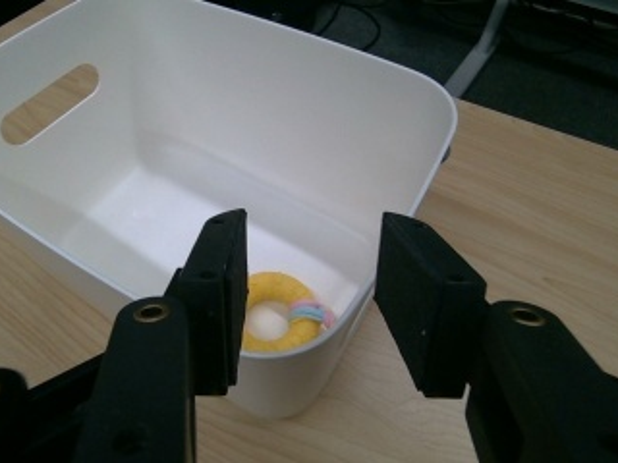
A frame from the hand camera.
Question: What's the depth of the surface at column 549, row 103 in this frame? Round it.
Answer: 146 centimeters.

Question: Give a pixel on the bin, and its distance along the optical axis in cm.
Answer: column 412, row 124, 25 centimeters

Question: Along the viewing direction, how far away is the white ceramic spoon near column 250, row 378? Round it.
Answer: Not in the image.

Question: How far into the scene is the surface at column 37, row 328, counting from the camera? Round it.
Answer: 29 centimeters.

